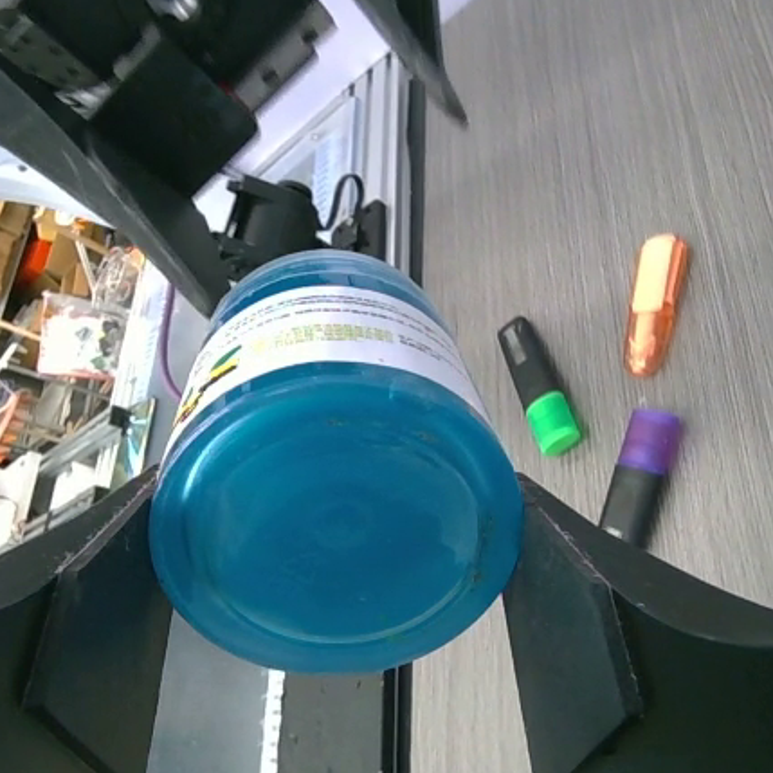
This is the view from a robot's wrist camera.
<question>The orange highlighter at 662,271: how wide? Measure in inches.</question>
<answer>1.0 in</answer>
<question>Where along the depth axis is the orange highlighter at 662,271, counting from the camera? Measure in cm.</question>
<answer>40.8 cm</answer>
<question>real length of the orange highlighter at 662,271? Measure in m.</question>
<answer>0.086 m</answer>
